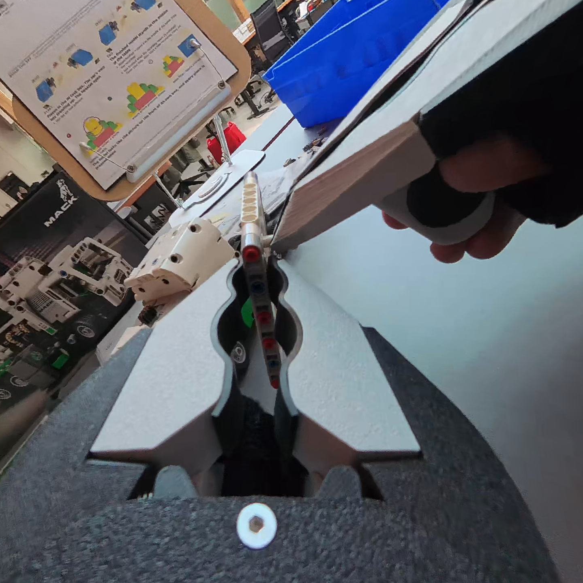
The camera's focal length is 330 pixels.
1. From this vantage point, how far off is the stand at pixel 84,48? In centimetres, please.
48.9 cm
2. i need the depth for the blue bin at pixel 357,65
In centimetres, please.
41.0 cm
3. camera to the spot at pixel 576,404 distance pls
In centimetres, please.
13.7 cm
4. What is the depth value of the spot at pixel 163,140? In centimetres, please.
48.6 cm
5. the depth at the spot at pixel 66,393? In centimetres, please.
38.1 cm
6. For this image, determine the depth of the spot at pixel 170,381. In centimetres, please.
7.6 cm
7. How far away from the viewer does the spot at pixel 221,349 sit? In centimetres, please.
8.7 cm
